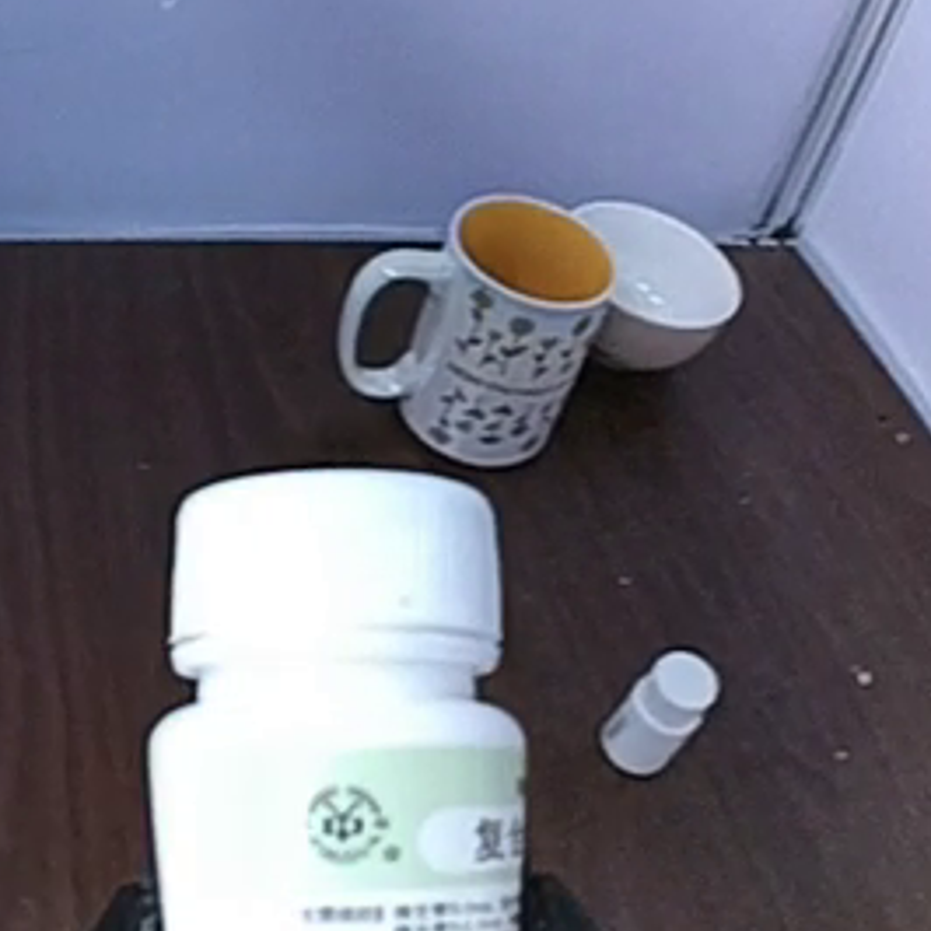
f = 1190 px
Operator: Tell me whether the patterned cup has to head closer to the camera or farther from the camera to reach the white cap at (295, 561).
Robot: closer
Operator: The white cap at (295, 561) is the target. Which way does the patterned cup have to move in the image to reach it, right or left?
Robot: left
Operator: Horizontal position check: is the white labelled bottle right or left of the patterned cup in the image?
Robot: left
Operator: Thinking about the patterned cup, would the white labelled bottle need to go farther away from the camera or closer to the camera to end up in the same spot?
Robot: farther
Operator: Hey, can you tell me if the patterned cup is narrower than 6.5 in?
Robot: yes
